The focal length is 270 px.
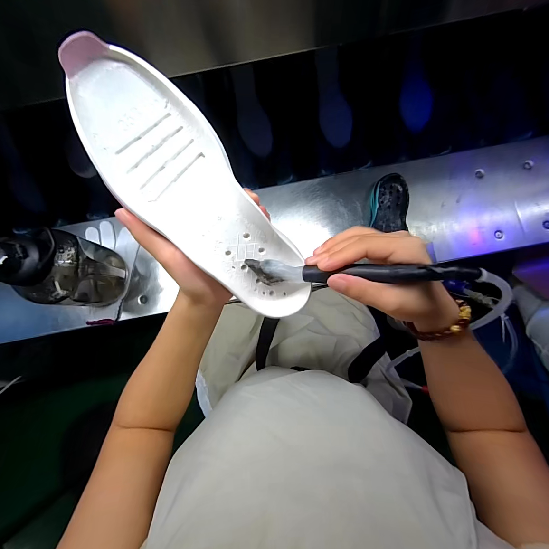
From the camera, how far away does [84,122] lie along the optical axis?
0.601 ft

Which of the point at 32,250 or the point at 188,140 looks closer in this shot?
the point at 188,140

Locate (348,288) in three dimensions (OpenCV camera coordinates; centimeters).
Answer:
(5.8, 1.1, 21.1)

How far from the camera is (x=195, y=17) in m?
0.600

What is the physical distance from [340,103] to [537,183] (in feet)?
1.550

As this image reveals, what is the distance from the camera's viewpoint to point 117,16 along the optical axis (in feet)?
1.736

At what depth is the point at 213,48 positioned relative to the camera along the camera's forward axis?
0.652 m

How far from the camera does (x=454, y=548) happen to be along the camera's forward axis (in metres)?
0.147

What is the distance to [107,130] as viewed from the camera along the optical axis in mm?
192

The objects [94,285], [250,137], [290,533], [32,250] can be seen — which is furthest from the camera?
[250,137]

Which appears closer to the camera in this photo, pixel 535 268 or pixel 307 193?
pixel 307 193

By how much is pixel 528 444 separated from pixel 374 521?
20.2 cm

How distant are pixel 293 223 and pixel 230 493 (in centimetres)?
49.9

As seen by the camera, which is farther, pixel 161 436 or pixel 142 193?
pixel 161 436

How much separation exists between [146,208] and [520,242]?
28.96 inches

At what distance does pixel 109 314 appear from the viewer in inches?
22.73

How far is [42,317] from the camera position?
591 millimetres

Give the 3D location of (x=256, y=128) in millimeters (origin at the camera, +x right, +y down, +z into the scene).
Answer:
(-44, -363, 670)

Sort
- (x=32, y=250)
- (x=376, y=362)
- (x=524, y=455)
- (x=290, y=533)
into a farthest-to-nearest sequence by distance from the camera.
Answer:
1. (x=376, y=362)
2. (x=32, y=250)
3. (x=524, y=455)
4. (x=290, y=533)

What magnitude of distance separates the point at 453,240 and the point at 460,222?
42mm

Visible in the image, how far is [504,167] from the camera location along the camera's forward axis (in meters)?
0.597

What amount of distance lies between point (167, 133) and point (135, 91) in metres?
0.031

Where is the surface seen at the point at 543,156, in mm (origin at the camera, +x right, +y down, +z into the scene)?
(610, -268, 611)
